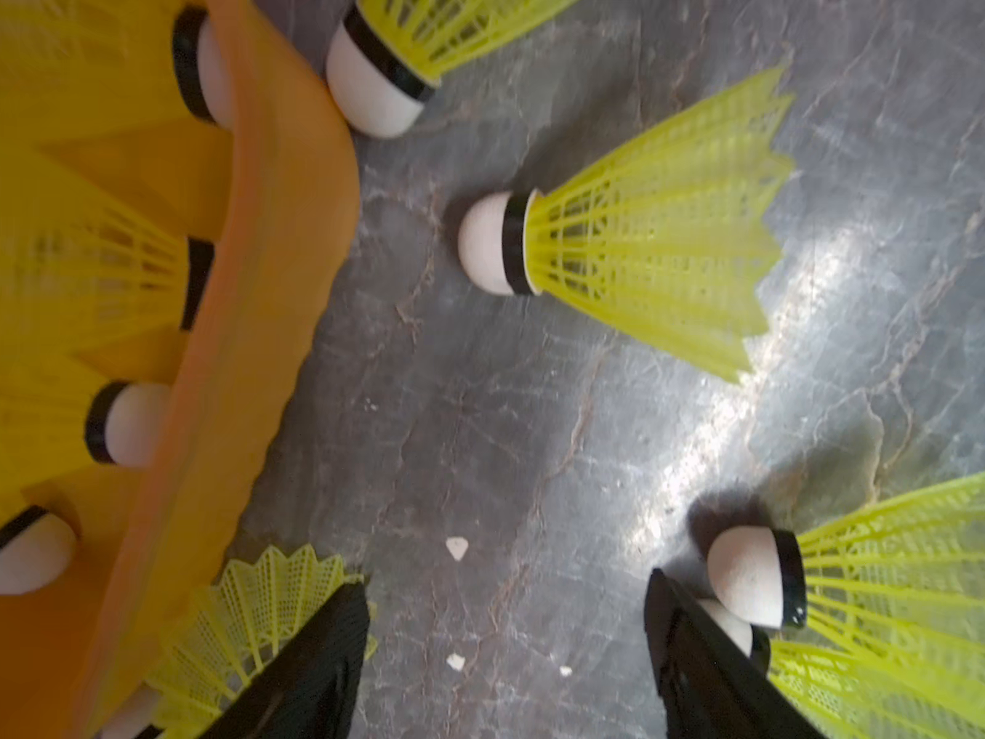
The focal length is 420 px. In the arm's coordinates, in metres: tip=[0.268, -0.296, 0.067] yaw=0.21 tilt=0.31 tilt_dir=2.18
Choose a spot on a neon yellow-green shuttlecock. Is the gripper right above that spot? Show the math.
Neon yellow-green shuttlecock: pixel (264, 598)
Where the gripper would land: (527, 486)
Error right in the image ≈ -0.102 m
Error up in the image ≈ -0.045 m
Image right, in the arm's axes = (cos(yaw), sin(yaw)) = (cos(0.21), sin(0.21)) = (0.978, 0.208)
Image up, in the arm's axes = (-sin(yaw), cos(yaw)) = (-0.208, 0.978)
Move = error right × image right + error up × image up = -0.102 × (0.978, 0.208) + (-0.045) × (-0.208, 0.978) = (-0.090, -0.065) m
New position = tip + move = (0.268, -0.296) + (-0.090, -0.065) = (0.178, -0.361) m
Length of the move = √((-0.090)² + (-0.065)²) = 0.111 m
Lined up (within 0.02 m)? 0.111 ≥ 0.02, so no
